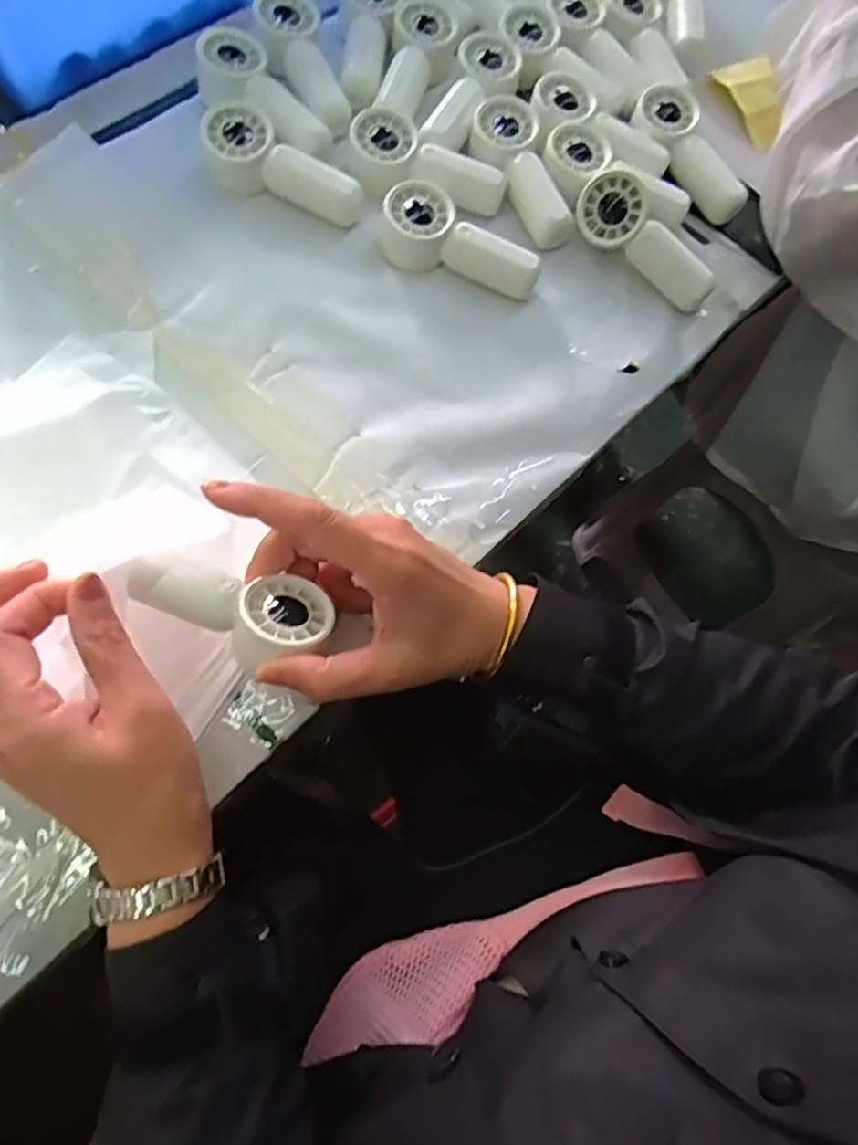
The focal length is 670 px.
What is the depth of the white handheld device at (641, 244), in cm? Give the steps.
Edges: (583, 186), (714, 286)
True size ≈ 11.4 cm
Apparent size = sqrt((714 - 583)^2 + (286 - 186)^2) = 165 px
Distance = focal length * true size / apparent size = 670 * 11.4 / 165 = 46.3 cm
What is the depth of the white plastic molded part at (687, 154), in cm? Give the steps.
Edges: (646, 88), (740, 211)
True size ≈ 11.5 cm
Apparent size = sqrt((740 - 646)^2 + (211 - 88)^2) = 155 px
Distance = focal length * true size / apparent size = 670 * 11.5 / 155 = 49.7 cm
